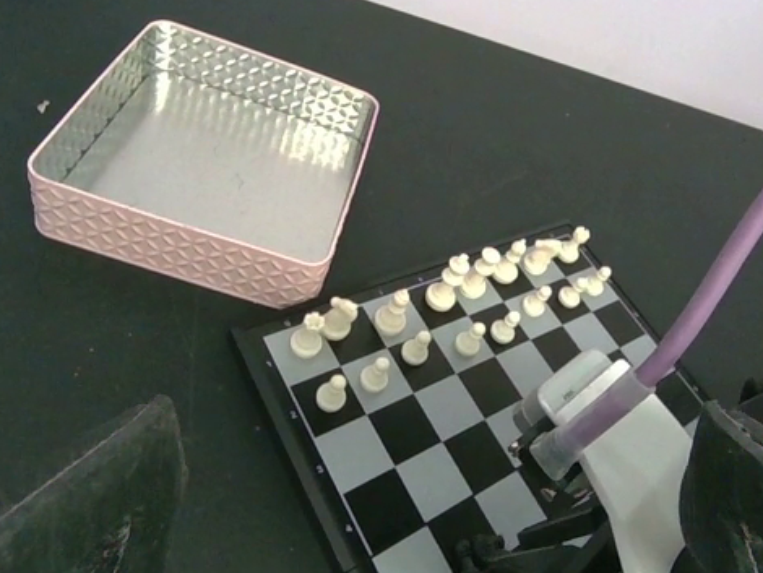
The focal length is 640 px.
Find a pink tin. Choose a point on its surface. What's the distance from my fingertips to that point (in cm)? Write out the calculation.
Where the fingertips would meet: at (439, 443), depth ≈ 9.6 cm
Pink tin: at (203, 163), depth ≈ 43.8 cm
Ahead = object depth - fingertip depth = 43.8 - 9.6 = 34.2 cm
Right of the fingertips ≈ -16.1 cm
Down from the fingertips ≈ -7.5 cm
Straight-line distance = sqrt(ahead^2 + right^2 + down^2) = sqrt(34.2^2 + (-16.1)^2 + (-7.5)^2) = 38.5 cm
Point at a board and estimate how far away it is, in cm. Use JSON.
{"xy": [406, 471], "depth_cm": 33.3}
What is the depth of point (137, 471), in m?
0.08
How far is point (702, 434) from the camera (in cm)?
9.3
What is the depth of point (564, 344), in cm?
42.5
